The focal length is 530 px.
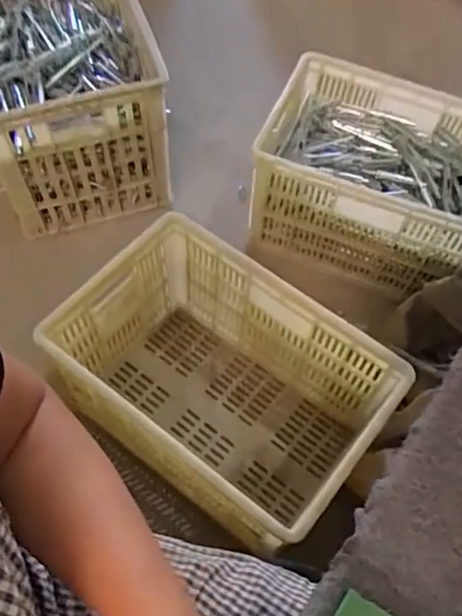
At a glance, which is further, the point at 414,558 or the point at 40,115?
the point at 40,115

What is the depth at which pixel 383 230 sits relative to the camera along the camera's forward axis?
1010 millimetres

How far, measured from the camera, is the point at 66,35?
1053 millimetres

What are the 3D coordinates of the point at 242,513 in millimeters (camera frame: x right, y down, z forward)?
(16, 298, 747)

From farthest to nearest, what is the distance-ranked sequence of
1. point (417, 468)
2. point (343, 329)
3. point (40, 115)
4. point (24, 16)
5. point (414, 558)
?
1. point (24, 16)
2. point (40, 115)
3. point (343, 329)
4. point (417, 468)
5. point (414, 558)

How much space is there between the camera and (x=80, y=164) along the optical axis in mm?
1055

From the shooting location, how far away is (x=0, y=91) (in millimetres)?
1006

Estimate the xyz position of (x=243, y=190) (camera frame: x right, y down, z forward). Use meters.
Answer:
(0.028, -0.250, 1.198)

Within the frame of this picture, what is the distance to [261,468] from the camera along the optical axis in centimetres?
92.5

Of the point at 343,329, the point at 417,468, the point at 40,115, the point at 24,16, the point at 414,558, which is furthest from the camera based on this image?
the point at 24,16

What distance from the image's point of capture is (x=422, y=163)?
1091 mm

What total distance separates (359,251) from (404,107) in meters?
0.295

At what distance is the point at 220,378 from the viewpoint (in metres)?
1.009

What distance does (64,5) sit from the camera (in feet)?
3.590

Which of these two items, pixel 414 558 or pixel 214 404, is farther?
pixel 214 404

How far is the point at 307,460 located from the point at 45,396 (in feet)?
2.113

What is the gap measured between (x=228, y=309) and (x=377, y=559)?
679 mm

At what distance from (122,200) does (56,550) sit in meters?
0.884

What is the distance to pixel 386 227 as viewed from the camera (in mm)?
1001

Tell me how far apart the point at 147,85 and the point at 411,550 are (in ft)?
2.854

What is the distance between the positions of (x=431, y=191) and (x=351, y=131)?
0.199 meters

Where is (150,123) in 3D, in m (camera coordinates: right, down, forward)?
(-0.150, -0.341, 1.053)

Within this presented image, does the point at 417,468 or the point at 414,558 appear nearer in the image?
the point at 414,558
